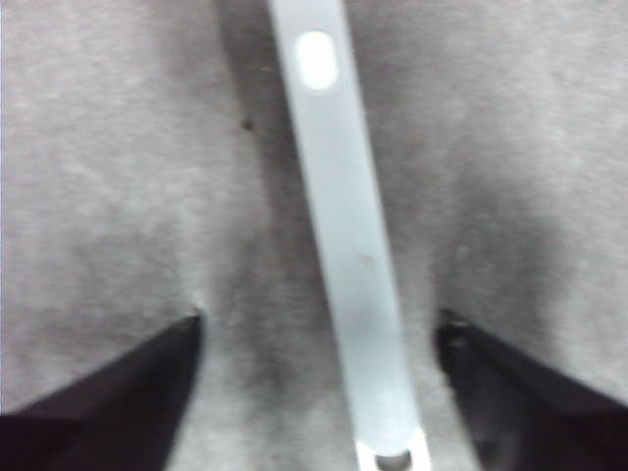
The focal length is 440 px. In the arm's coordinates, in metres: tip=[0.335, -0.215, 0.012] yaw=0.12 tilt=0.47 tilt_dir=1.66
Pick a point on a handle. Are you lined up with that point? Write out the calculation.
Handle: pixel (339, 217)
Where the gripper would land: (321, 326)
Offset right in the image ≈ 0.004 m
Offset up in the image ≈ 0.029 m
Image right, in the arm's axes = (cos(yaw), sin(yaw)) = (cos(0.12), sin(0.12)) = (0.993, 0.120)
Image up, in the arm's axes = (-sin(yaw), cos(yaw)) = (-0.120, 0.993)
Move = offset right × image right + offset up × image up = 0.004 × (0.993, 0.120) + 0.029 × (-0.120, 0.993) = (0.000, 0.029) m
New position = tip + move = (0.335, -0.215) + (0.000, 0.029) = (0.335, -0.186) m
Distance to move = √(0.000² + 0.029²) = 0.029 m
Lined up (within 0.02 m)? 0.029 ≥ 0.02, so no
